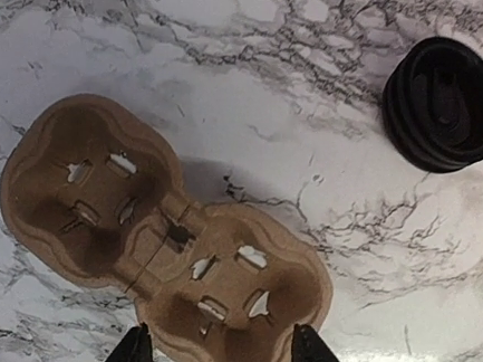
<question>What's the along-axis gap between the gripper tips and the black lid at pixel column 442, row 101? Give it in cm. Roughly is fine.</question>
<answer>16 cm</answer>
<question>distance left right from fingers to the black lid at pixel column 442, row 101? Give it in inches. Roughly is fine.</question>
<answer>right 6 in</answer>
